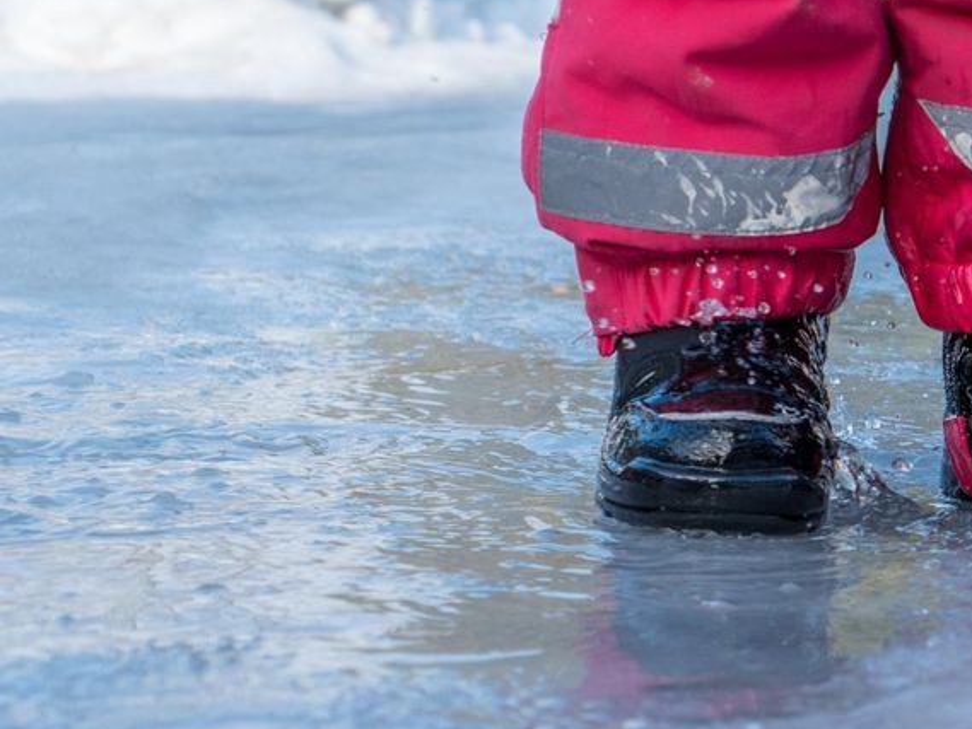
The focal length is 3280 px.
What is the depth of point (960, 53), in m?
1.173
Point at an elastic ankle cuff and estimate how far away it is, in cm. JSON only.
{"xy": [704, 287], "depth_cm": 115.3}
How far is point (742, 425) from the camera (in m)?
1.089
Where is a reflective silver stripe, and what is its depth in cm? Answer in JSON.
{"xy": [701, 185], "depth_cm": 113.8}
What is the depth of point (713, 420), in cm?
109.5
